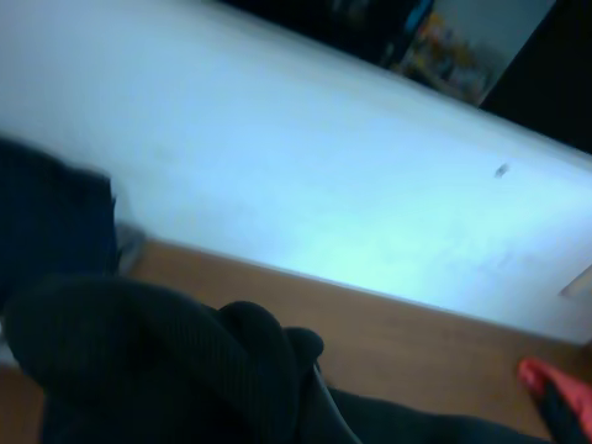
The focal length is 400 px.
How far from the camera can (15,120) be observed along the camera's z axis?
21.83 inches

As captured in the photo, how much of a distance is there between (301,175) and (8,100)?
0.434m

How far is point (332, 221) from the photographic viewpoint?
0.709 metres

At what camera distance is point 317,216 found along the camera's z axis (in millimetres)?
701

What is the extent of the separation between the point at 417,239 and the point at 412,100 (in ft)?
0.897

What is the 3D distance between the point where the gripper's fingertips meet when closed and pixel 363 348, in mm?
651

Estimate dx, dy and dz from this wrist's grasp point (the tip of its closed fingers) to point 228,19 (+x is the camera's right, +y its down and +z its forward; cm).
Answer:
(-8.1, -29.1, 40.7)

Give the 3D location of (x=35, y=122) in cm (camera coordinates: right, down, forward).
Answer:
(-37.6, -14.3, 55.9)

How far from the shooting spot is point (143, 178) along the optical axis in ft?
2.057

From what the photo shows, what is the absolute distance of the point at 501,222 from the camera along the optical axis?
0.743 meters

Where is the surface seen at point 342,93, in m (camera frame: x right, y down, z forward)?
(0.065, -0.183, 0.571)

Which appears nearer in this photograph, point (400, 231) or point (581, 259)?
point (400, 231)

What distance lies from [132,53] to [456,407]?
2.446 feet

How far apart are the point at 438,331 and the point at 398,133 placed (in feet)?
1.433

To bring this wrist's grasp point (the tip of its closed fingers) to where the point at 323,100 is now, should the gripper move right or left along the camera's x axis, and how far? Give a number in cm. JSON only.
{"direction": "right", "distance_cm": 4.4}

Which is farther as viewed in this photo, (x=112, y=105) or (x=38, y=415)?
(x=112, y=105)

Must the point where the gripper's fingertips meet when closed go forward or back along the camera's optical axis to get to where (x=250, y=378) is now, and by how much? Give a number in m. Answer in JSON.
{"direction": "back", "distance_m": 0.021}

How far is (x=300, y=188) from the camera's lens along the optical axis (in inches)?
26.08

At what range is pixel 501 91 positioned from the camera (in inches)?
25.77

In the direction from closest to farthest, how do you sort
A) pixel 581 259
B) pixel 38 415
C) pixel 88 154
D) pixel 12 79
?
pixel 38 415 → pixel 12 79 → pixel 88 154 → pixel 581 259

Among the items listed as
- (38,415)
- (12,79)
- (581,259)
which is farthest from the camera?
(581,259)

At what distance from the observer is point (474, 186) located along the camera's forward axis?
0.689 meters

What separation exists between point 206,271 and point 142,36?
37.7 centimetres

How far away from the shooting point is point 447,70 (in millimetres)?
630

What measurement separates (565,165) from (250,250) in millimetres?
555

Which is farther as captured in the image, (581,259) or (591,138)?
(581,259)

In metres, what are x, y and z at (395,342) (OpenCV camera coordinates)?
(0.184, 0.224, 0.749)
